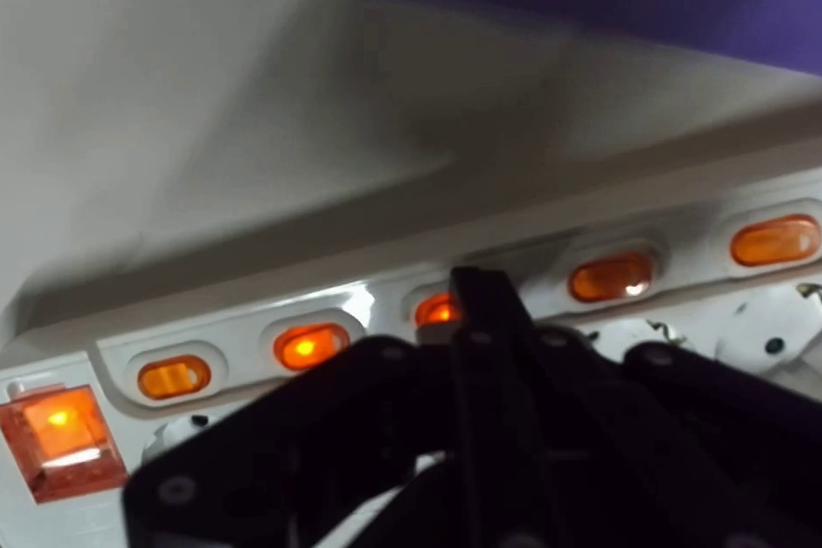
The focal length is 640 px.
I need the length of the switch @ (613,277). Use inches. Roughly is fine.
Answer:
Maybe 1in.
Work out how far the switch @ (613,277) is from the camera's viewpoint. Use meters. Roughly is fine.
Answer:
Roughly 0.17m.
